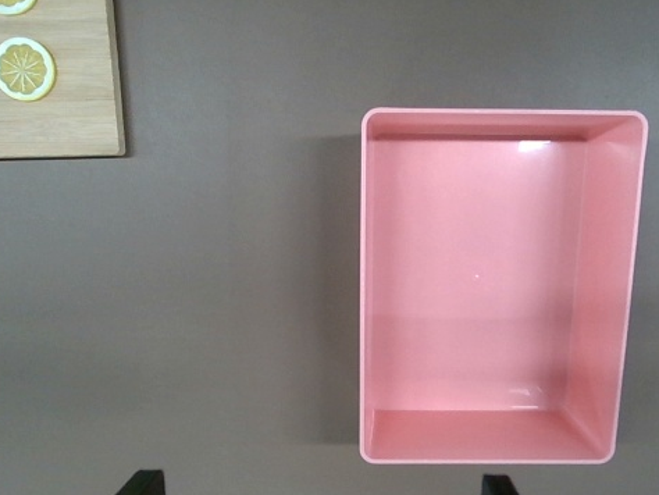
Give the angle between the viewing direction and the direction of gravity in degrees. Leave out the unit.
8

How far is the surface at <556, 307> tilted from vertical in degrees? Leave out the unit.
89

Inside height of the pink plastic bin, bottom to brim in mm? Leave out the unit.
98

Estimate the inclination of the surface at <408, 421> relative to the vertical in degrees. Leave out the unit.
2

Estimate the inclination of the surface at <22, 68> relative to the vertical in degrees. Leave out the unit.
89

